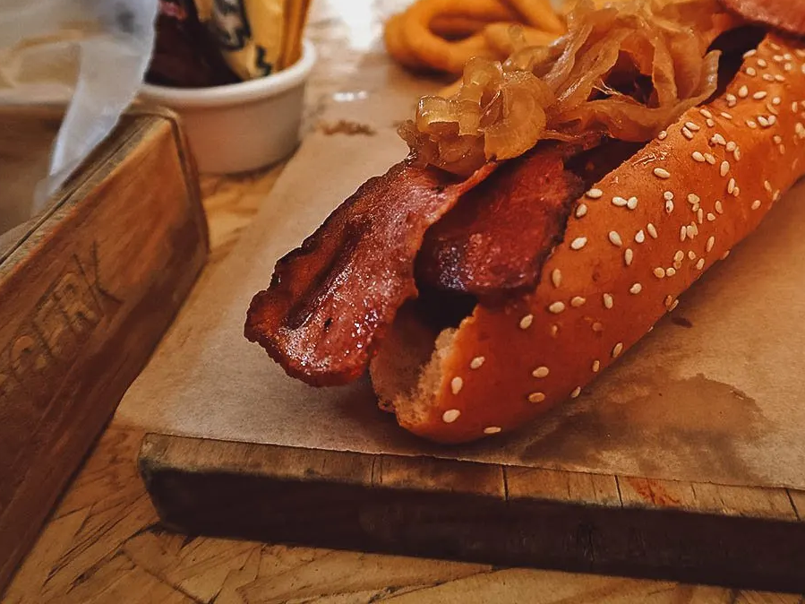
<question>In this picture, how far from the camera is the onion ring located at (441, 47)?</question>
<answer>Looks like 0.428 m.</answer>
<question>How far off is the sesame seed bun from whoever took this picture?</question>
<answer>Maybe 0.251 m.</answer>
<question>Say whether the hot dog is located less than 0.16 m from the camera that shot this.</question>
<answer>No.</answer>
